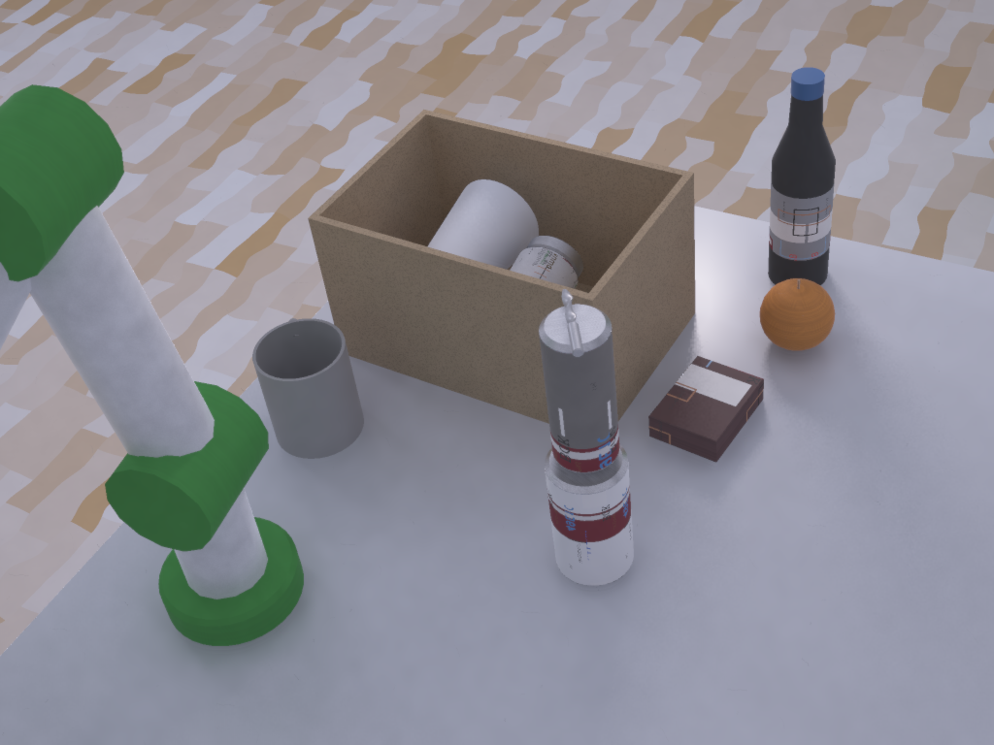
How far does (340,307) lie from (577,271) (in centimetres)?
23.4

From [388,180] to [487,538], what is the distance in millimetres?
391

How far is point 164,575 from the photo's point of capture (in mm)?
1153

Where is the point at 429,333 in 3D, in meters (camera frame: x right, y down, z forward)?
(-0.064, -0.037, 1.293)

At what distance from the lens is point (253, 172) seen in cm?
297.6

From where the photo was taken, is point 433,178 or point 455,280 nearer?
point 455,280

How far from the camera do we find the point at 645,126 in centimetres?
294.3

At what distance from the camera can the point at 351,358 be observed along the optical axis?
4.543 feet

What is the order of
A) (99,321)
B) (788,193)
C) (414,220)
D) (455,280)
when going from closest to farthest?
(99,321), (455,280), (788,193), (414,220)

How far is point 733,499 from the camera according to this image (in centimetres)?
119.4

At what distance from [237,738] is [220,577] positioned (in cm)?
12.8

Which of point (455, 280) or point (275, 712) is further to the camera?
point (455, 280)

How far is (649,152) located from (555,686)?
6.395ft

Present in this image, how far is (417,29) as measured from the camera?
3.365 metres

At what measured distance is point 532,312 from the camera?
1197mm

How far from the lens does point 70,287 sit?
922mm

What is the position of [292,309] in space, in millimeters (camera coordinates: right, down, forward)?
(-389, -119, 2611)
